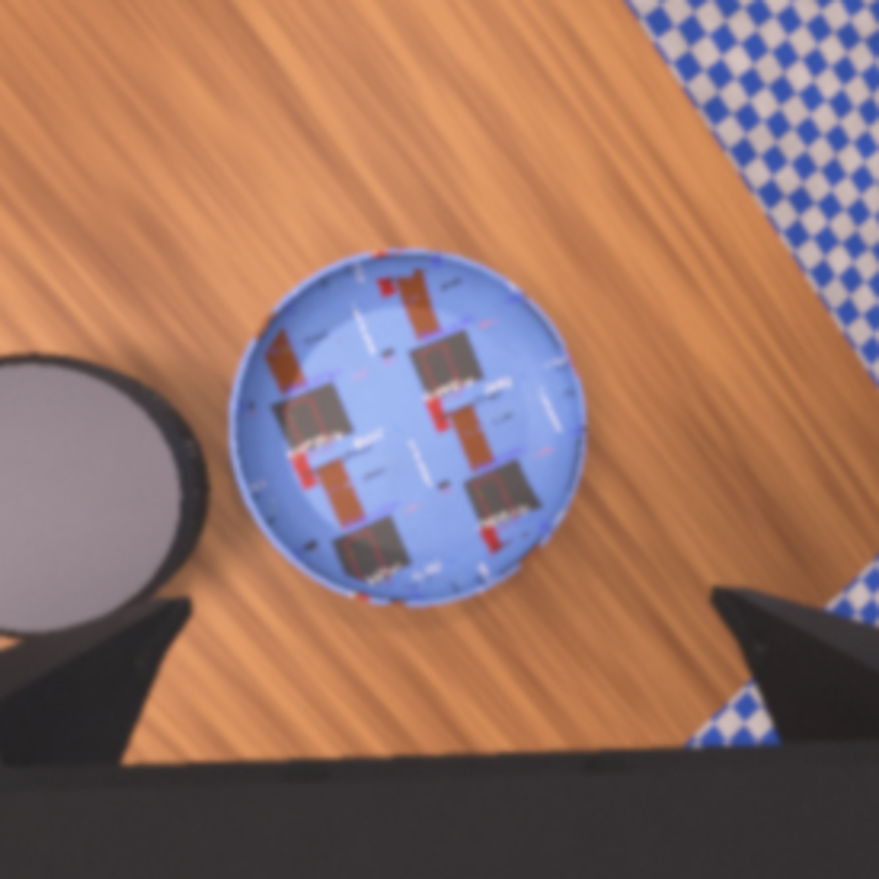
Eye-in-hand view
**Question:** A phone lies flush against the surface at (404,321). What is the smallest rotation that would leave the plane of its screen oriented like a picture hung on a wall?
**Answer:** 87 degrees

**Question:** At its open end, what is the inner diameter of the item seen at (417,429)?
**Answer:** 118 mm

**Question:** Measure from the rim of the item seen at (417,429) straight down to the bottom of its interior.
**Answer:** 16 mm

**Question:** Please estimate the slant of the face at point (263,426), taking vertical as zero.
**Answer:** 50 degrees

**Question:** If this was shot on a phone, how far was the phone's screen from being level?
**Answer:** 9 degrees

